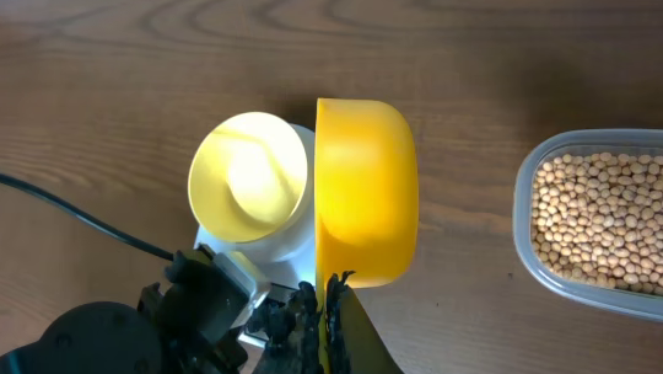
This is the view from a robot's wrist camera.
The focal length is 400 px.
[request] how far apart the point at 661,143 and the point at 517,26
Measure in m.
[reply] Roughly 0.177 m.
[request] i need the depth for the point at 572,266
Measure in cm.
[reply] Roughly 29.0 cm.
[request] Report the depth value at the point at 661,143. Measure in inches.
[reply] Roughly 11.0 in.
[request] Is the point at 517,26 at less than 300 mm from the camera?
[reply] No.
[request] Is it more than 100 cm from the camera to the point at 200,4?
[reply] No.
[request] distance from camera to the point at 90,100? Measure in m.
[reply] Roughly 0.559 m.
